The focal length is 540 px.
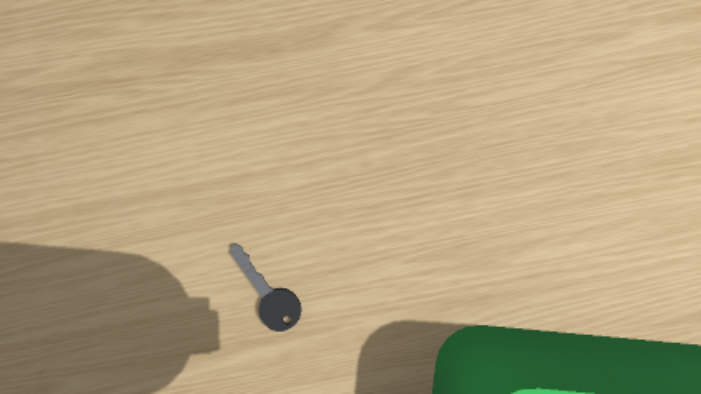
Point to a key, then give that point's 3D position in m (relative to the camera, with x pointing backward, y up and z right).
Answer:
(272, 298), at (-0.248, -0.046, -0.036)

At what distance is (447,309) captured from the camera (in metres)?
0.257

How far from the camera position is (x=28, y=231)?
0.240m

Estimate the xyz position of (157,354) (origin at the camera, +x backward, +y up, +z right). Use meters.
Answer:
(-0.250, -0.073, -0.090)

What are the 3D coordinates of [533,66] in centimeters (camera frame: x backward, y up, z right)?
(-24.7, 5.9, 8.2)

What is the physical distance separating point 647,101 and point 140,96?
0.230 meters

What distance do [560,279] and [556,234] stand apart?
0.84 inches

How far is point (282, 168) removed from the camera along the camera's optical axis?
24.5cm

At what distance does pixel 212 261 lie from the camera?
247 millimetres

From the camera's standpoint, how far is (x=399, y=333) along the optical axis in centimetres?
25.7

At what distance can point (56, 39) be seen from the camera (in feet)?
0.759

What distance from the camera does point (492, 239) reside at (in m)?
0.255

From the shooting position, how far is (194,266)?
0.247 metres
